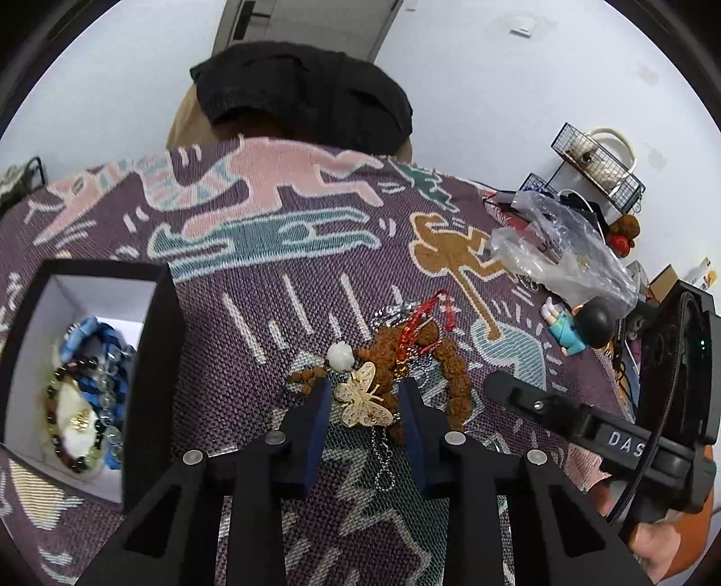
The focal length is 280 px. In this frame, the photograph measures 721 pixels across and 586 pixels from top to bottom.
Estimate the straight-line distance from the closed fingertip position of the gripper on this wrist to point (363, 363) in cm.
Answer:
5.3

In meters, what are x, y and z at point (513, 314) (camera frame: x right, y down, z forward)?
(0.171, 0.002, 0.285)

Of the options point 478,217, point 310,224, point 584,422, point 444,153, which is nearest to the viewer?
point 584,422

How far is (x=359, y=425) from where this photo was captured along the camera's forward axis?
6.26 inches

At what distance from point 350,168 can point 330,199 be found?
0.269ft

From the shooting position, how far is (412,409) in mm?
97

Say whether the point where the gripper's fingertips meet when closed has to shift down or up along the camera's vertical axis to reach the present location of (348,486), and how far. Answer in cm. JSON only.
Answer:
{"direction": "down", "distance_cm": 6.2}

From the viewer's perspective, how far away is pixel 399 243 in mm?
280

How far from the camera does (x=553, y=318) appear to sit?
297mm

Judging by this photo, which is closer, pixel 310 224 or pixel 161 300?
pixel 161 300

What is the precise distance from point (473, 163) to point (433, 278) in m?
0.864

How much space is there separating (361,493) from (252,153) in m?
0.340

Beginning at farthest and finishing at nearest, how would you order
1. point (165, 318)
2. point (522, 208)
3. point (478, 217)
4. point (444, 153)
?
point (444, 153), point (478, 217), point (522, 208), point (165, 318)

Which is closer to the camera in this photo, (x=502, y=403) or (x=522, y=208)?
(x=502, y=403)

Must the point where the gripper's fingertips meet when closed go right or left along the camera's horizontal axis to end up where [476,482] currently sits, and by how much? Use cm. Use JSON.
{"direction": "right", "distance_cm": 3.0}

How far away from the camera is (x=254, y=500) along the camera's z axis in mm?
53

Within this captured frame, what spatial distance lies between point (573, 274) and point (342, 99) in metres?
0.498

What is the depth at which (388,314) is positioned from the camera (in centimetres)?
21.9

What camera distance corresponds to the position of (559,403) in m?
0.112

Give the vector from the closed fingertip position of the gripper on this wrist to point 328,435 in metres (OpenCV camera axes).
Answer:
(-0.020, 0.036, 0.019)

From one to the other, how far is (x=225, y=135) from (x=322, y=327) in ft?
1.356

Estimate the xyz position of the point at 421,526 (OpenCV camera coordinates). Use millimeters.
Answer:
(36, 129, 129)

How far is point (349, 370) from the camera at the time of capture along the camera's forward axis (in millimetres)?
173

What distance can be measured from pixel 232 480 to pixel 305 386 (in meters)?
0.097

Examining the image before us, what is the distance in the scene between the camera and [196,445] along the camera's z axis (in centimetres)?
11.8

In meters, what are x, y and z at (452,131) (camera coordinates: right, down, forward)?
(0.356, -0.720, 0.889)
